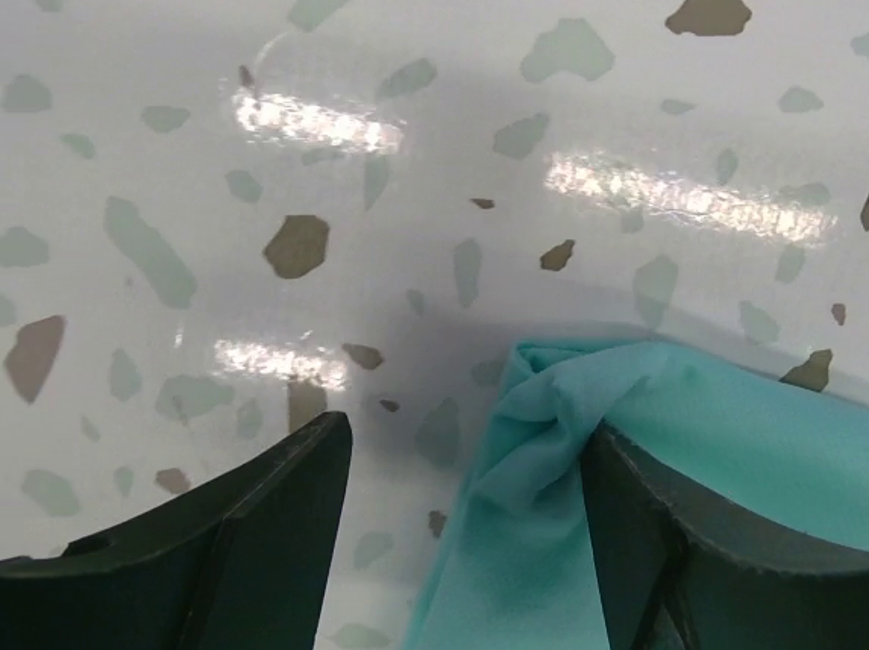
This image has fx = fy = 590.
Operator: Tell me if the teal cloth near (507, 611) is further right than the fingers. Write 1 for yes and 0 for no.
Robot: 1
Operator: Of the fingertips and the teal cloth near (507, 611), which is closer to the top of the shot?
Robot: the fingertips
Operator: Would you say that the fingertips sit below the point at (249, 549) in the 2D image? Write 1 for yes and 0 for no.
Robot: 0
